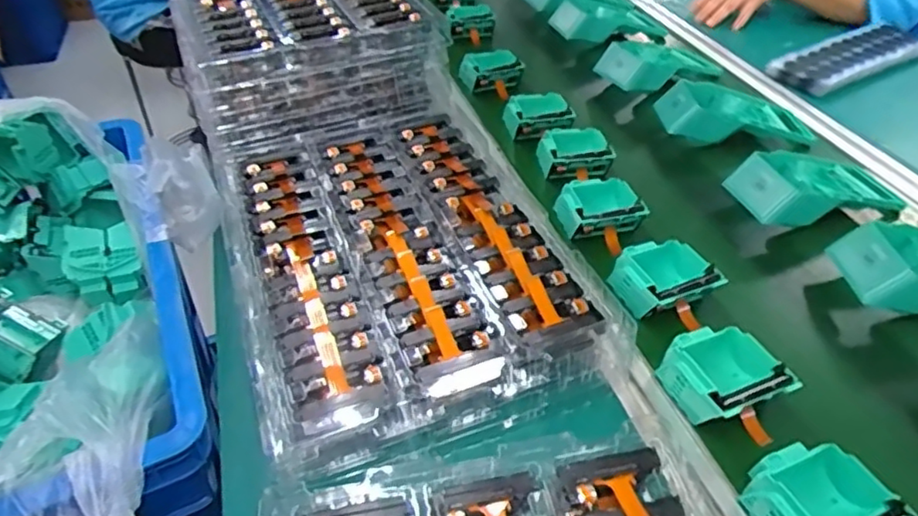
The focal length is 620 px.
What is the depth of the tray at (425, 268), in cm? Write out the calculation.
Opposite edges: (266, 451), (614, 297)
True size ≈ 34.3 cm
Size in pixels = √((614 − 266)² + (451 − 297)²) = 381 px
Distance = focal length × true size / size in pixels = 620 × 34.3 / 381 = 55.8 cm
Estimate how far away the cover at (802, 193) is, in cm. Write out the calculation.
Opposite edges: (726, 190), (888, 190)
True size ≈ 17.5 cm
Size in pixels = 888 − 726 = 162 px
Distance = focal length × true size / size in pixels = 620 × 17.5 / 162 = 67.0 cm
